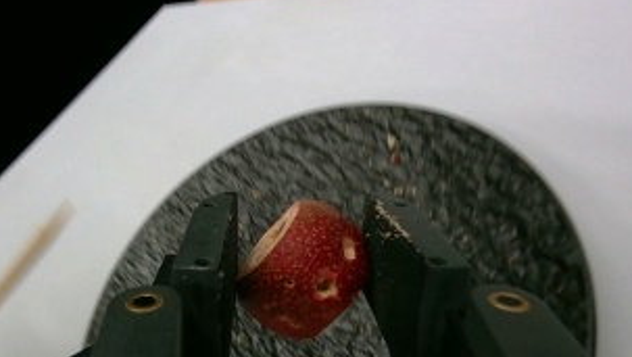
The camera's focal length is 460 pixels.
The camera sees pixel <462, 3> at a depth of 29.6 cm.
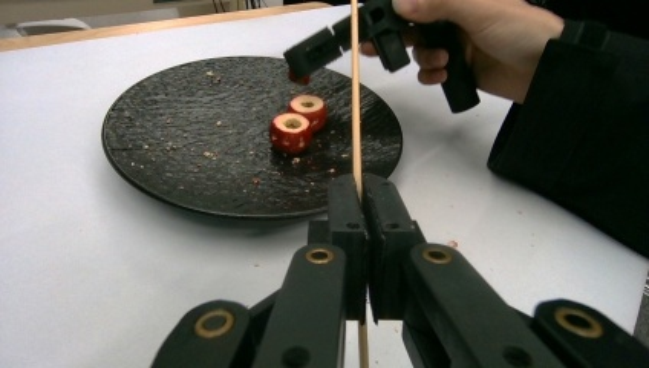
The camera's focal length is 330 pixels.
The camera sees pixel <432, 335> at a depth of 6.9 cm.
